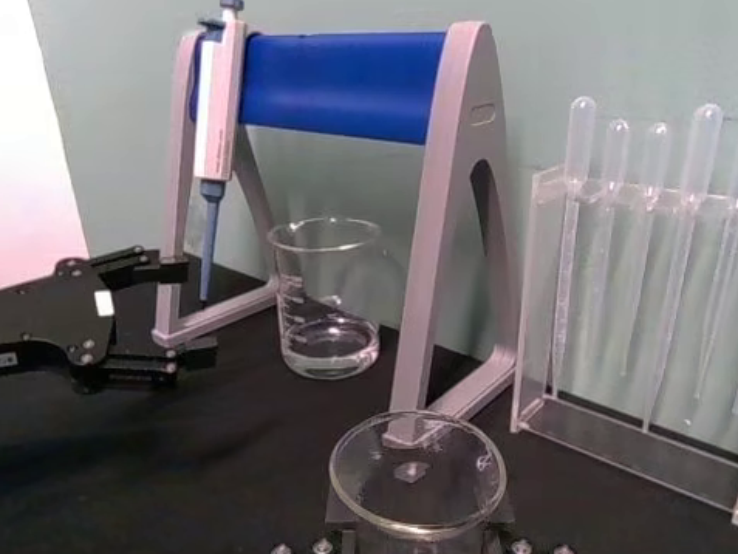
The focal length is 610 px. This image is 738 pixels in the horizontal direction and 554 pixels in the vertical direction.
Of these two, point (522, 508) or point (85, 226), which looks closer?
point (522, 508)

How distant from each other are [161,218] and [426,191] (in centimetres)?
58.0

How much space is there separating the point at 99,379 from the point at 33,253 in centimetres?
78.8

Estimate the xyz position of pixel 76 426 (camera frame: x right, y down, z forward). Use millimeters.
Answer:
(-217, 111, 453)

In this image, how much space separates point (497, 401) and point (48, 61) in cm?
85.1

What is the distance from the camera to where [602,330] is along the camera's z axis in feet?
1.45

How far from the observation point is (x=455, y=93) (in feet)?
1.16

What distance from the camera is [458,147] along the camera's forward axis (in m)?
0.36

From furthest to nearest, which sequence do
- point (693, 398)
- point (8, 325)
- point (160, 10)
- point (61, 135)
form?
point (61, 135)
point (160, 10)
point (693, 398)
point (8, 325)

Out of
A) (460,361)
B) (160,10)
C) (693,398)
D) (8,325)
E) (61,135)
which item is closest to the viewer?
(8,325)

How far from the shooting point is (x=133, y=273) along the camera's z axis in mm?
386

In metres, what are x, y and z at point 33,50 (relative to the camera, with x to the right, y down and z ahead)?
(-0.496, -0.335, 0.930)

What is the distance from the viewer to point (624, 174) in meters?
0.35

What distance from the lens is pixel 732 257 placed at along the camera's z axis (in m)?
0.36

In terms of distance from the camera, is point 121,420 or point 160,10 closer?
point 121,420

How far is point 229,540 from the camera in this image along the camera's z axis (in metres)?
0.34

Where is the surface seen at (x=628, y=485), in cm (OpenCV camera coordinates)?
(16.5, 13.2, 37.3)

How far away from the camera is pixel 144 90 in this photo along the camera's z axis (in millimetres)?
781

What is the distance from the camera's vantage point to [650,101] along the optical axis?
1.245ft

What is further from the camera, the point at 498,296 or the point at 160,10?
the point at 160,10

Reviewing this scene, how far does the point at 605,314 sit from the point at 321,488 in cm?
23.5

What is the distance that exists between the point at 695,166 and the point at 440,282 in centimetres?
15.5

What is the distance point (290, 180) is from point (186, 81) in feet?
0.52
